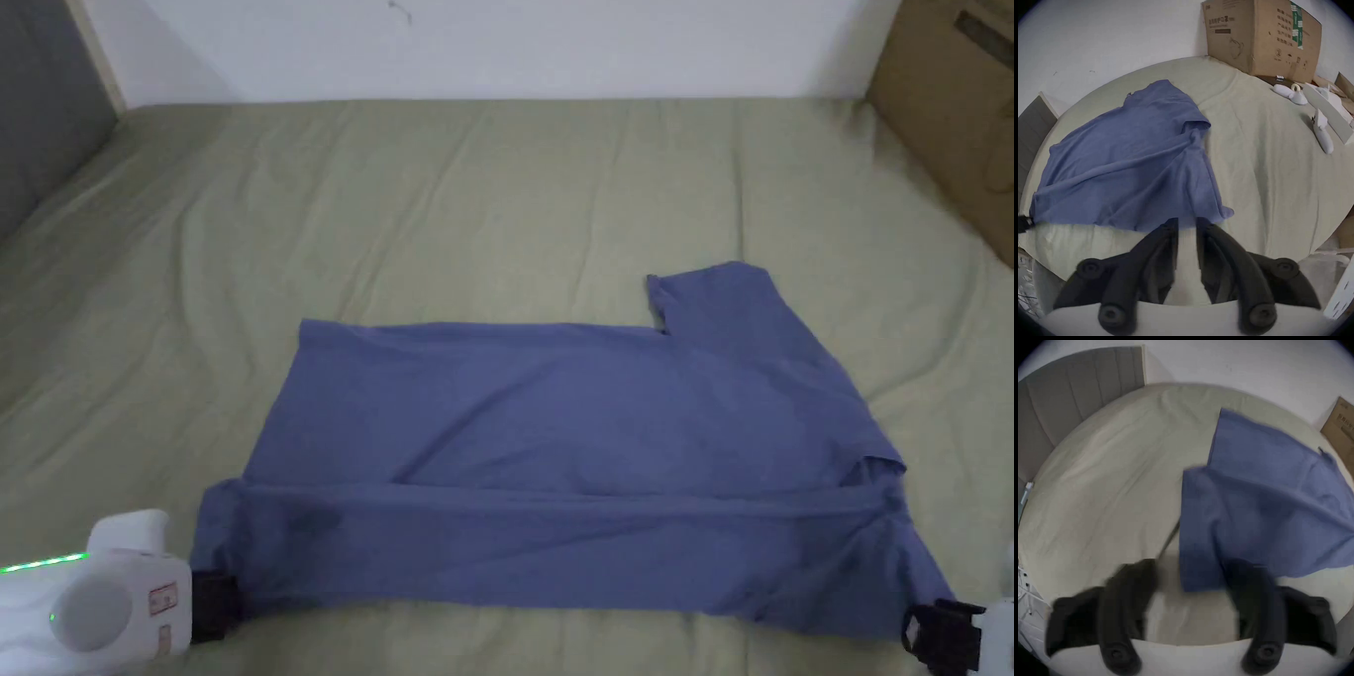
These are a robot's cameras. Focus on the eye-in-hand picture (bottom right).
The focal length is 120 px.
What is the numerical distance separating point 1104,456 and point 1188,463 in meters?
0.149

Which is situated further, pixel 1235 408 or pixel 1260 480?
pixel 1235 408

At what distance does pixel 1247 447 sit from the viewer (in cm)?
18.6

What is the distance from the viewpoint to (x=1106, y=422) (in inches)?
9.63

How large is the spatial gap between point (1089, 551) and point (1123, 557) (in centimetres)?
4.7

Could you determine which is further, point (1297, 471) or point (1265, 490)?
point (1297, 471)

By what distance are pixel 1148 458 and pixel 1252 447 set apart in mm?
181

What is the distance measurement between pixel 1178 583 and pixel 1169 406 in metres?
0.387

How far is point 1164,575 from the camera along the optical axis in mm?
102

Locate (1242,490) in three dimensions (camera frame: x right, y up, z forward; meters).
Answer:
(0.070, 0.022, 0.144)

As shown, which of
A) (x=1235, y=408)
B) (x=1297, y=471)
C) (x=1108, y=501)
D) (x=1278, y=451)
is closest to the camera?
(x=1108, y=501)

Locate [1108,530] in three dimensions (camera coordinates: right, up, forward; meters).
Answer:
(-0.085, -0.025, 0.119)

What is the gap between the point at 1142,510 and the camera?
0.130 metres

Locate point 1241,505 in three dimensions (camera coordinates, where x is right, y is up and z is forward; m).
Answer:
(0.064, 0.002, 0.135)

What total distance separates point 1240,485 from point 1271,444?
162mm

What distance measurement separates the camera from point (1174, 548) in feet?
0.371

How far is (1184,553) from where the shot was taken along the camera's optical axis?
110 millimetres

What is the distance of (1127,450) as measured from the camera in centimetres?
17.8

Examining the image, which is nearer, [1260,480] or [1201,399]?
[1260,480]

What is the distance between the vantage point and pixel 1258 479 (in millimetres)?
153

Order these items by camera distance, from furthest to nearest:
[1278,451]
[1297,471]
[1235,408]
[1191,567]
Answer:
1. [1235,408]
2. [1278,451]
3. [1297,471]
4. [1191,567]

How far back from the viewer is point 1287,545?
0.112 metres

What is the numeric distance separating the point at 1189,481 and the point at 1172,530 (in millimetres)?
63
